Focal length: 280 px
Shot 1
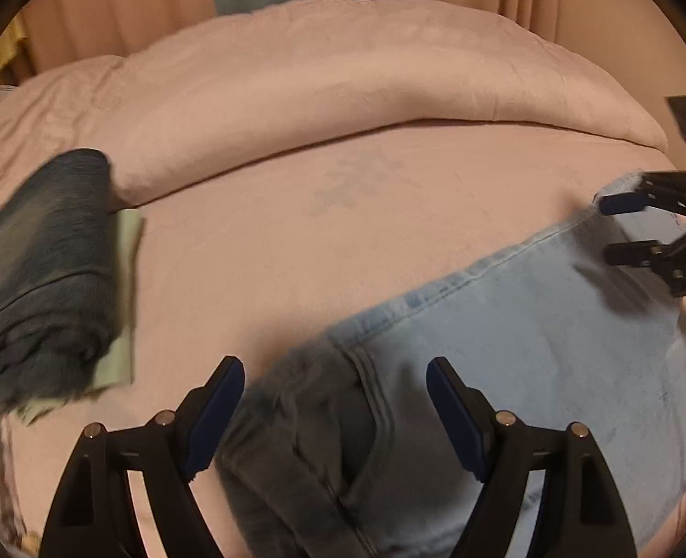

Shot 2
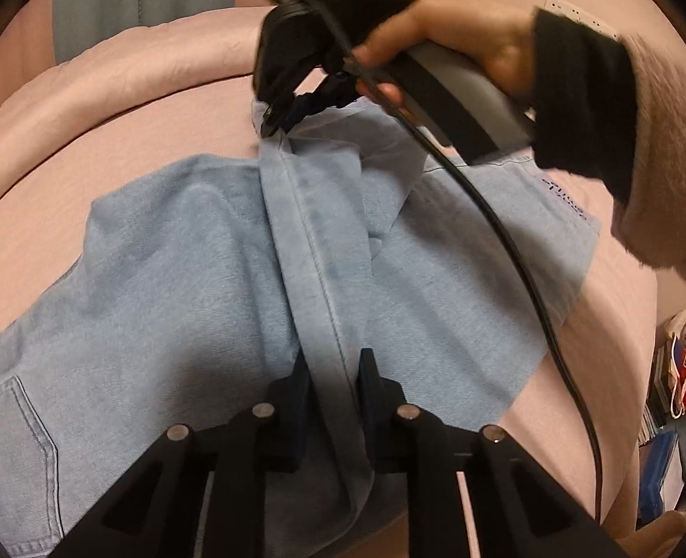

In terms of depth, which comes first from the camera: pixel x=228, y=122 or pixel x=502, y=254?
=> pixel x=502, y=254
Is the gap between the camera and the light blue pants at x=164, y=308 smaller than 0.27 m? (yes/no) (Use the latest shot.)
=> yes
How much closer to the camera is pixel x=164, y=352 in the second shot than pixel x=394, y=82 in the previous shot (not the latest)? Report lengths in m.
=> 0.087 m
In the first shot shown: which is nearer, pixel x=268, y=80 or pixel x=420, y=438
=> pixel x=420, y=438
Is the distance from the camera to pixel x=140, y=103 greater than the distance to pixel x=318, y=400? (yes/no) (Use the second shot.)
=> yes
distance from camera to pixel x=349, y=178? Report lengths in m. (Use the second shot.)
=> 0.169 m
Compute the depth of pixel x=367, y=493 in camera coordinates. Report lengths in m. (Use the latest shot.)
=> 0.093 m
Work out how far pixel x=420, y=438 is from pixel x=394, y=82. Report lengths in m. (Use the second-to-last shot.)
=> 0.259 m
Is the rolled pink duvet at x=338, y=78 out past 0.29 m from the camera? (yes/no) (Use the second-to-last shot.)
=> no
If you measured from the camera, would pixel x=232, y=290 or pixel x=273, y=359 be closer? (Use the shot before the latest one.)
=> pixel x=273, y=359
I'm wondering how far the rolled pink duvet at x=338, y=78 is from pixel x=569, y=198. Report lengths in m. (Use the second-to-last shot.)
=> 0.223 m
